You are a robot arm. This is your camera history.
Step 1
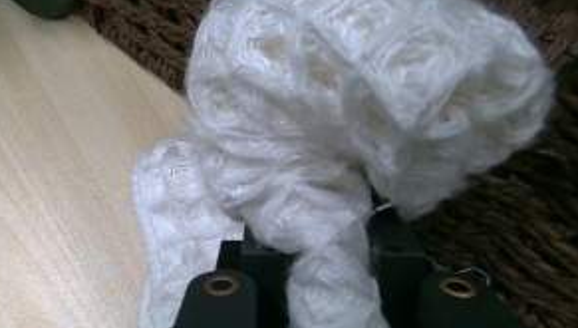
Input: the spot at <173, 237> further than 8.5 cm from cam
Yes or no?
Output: Yes
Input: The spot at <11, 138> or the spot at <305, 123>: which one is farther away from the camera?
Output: The spot at <11, 138>
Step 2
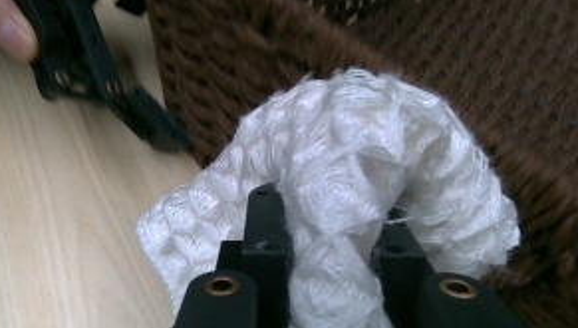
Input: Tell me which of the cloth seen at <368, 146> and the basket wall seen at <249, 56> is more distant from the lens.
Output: The basket wall
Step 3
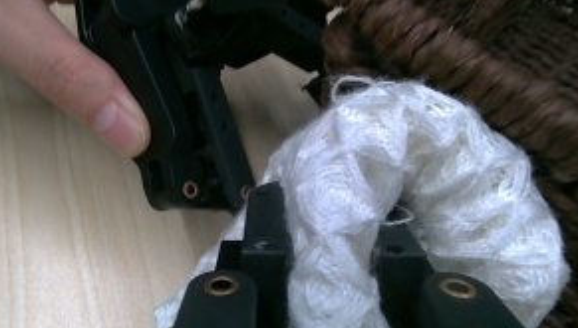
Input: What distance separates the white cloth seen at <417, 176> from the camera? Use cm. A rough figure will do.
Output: 9 cm
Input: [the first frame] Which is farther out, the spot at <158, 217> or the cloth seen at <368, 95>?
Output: The spot at <158, 217>
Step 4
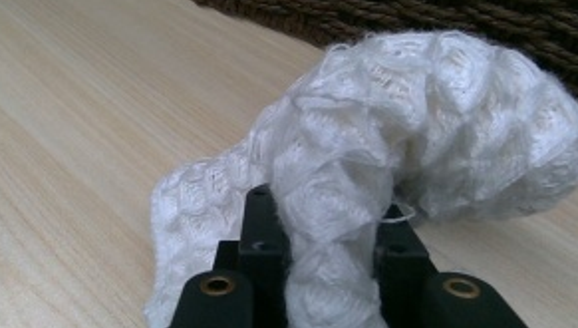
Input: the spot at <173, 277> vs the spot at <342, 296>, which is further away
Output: The spot at <173, 277>
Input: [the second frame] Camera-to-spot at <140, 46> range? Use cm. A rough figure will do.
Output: 28 cm
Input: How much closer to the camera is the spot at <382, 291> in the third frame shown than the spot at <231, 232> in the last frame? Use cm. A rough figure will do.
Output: 3 cm
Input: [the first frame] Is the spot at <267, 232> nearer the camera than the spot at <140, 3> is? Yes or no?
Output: Yes
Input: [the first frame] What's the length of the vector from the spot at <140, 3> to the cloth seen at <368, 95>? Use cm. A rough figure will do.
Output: 10 cm
